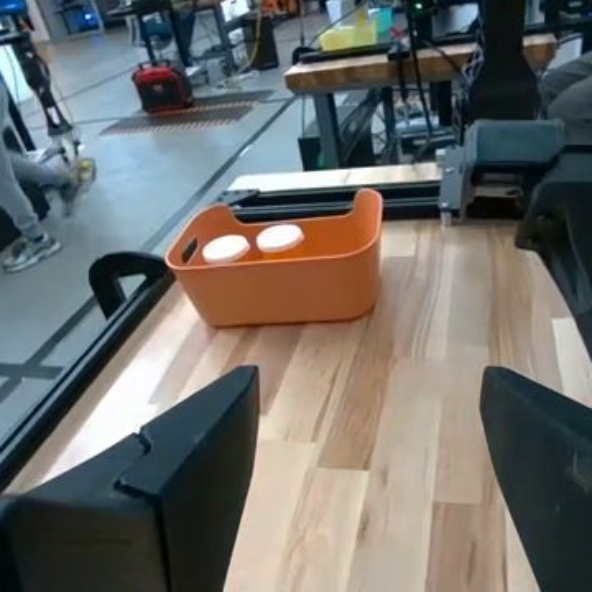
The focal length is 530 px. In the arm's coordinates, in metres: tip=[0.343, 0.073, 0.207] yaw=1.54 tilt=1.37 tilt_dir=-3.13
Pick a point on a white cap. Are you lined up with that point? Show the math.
White cap: pixel (283, 235)
Going straight down, the gripper lands: below the image
Error right in the image ≈ -0.086 m
Error up in the image ≈ 0.405 m
Image right, in the arm's axes = (cos(yaw), sin(yaw)) = (cos(1.54), sin(1.54)) = (0.031, 1.000)
Image up, in the arm's axes = (-sin(yaw), cos(yaw)) = (-1.000, 0.031)
Move = error right · image right + error up · image up = -0.086 · (0.031, 1.000) + 0.405 · (-1.000, 0.031) = (-0.408, -0.073) m
Goal = tip + move = (0.343, 0.073) + (-0.408, -0.073) = (-0.065, 0.000) m
Length of the move = √((-0.408)² + (-0.073)²) = 0.414 m
Lined up (within 0.02 m)? 0.414 ≥ 0.02, so no
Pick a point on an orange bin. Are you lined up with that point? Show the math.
Orange bin: pixel (319, 286)
Going straight down, the gripper lands: below the image
Error right in the image ≈ -0.051 m
Error up in the image ≈ 0.325 m
Image right, in the arm's axes = (cos(yaw), sin(yaw)) = (cos(1.54), sin(1.54)) = (0.031, 1.000)
Image up, in the arm's axes = (-sin(yaw), cos(yaw)) = (-1.000, 0.031)
Move = error right · image right + error up · image up = -0.051 · (0.031, 1.000) + 0.325 · (-1.000, 0.031) = (-0.327, -0.041) m
Goal = tip + move = (0.343, 0.073) + (-0.327, -0.041) = (0.016, 0.032) m
Length of the move = √((-0.327)² + (-0.041)²) = 0.330 m
Lined up (within 0.02 m)? 0.330 ≥ 0.02, so no
